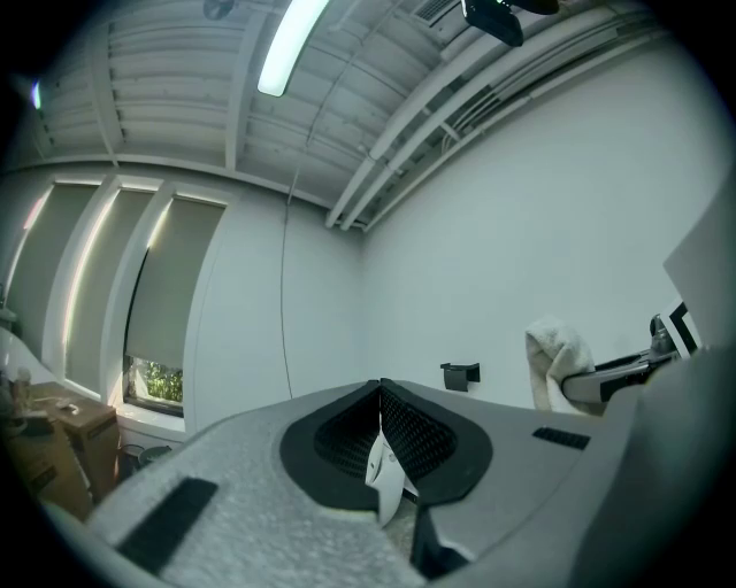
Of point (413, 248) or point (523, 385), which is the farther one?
point (413, 248)

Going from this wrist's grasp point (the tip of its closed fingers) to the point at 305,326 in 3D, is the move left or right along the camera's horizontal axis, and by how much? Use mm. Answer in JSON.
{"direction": "left", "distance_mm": 600}

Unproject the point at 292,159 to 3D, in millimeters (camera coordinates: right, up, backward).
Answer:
(-761, 1300, -1312)

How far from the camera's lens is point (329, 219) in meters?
1.712

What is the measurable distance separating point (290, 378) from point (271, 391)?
0.597 ft

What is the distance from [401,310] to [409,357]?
1.144 feet

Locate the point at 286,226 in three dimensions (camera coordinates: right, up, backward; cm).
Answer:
(-87.2, 69.8, -159.1)

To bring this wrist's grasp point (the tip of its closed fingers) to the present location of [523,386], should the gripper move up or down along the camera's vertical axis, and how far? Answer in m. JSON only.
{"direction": "down", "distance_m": 0.344}

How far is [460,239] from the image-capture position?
951mm

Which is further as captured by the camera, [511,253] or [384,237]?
[384,237]

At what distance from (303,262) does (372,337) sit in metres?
0.967

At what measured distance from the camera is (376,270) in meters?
1.655

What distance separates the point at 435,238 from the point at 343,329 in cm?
112.2

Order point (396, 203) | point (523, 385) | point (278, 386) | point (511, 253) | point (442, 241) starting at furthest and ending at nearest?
point (396, 203) > point (278, 386) > point (442, 241) > point (511, 253) > point (523, 385)

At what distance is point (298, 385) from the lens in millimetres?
1285

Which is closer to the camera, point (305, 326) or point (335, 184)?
point (305, 326)

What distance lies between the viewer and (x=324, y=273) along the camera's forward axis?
1676mm

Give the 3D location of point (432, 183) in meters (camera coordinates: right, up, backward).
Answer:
(0.475, 0.887, -1.188)

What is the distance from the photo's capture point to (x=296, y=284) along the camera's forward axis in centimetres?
150.7

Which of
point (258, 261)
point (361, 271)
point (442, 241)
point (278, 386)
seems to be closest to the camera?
point (442, 241)

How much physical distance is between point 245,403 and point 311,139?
2.255 metres

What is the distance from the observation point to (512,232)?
27.39 inches

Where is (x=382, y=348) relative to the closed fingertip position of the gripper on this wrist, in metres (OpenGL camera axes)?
(0.072, -0.392, -1.293)

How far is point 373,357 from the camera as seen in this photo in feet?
4.877

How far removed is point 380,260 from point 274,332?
45.07 inches

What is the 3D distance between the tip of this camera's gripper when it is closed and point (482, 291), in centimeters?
89.5

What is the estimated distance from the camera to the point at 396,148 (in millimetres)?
1118
